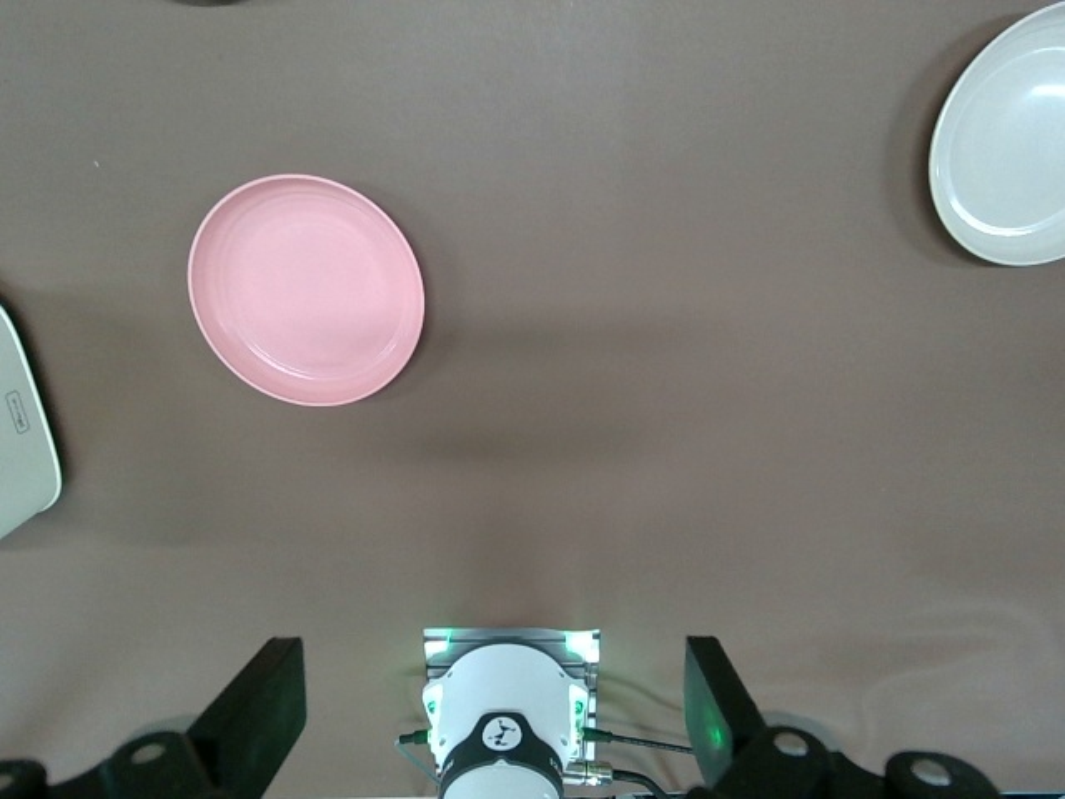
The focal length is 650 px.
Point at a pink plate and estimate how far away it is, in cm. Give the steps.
Pixel: (305, 278)
Edges: (219, 203), (393, 377)
Apparent size = √((393 - 219)² + (377 - 203)²) = 246 px
Actual size ≈ 19.8 cm
Depth = focal length × actual size / apparent size = 650 × 19.8 / 246 = 52.3 cm
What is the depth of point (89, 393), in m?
0.596
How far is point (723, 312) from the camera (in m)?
0.582
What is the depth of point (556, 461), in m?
0.632
